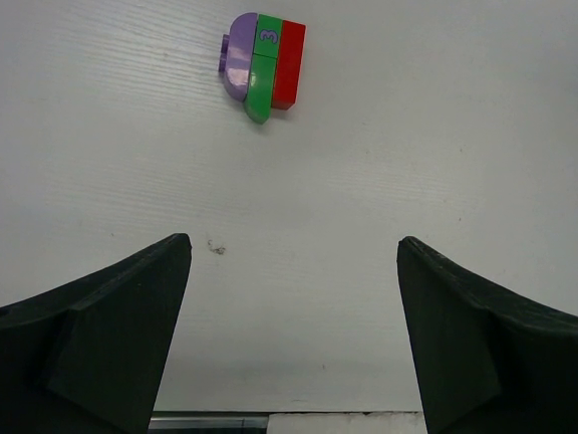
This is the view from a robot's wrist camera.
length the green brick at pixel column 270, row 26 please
3.0 cm
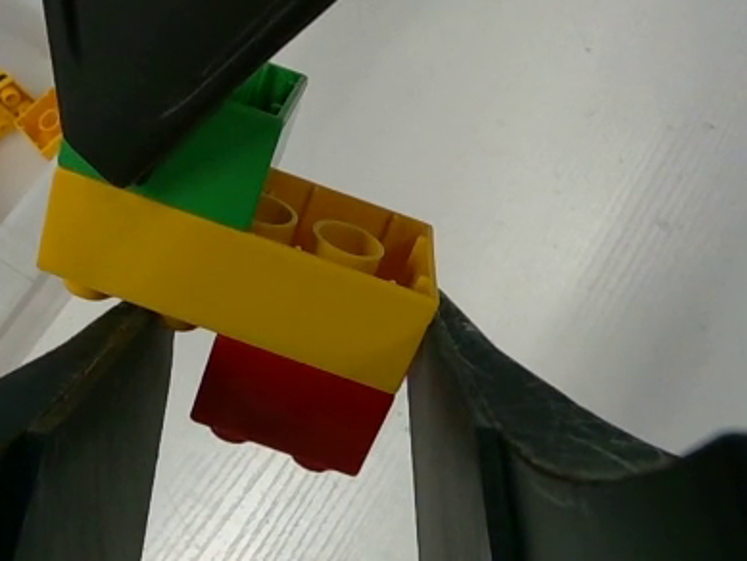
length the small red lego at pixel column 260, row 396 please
3.1 cm
